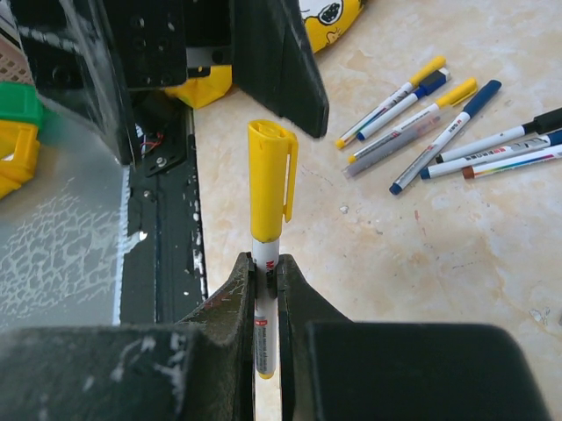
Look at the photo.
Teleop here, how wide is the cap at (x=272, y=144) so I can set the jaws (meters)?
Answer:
0.013 m
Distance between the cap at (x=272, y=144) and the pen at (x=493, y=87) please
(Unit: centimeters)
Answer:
31.1 cm
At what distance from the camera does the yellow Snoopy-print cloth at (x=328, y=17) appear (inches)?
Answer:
16.6 in
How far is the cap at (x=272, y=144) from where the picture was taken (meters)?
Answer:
0.094 m
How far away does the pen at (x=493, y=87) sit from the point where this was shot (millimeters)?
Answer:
313 mm
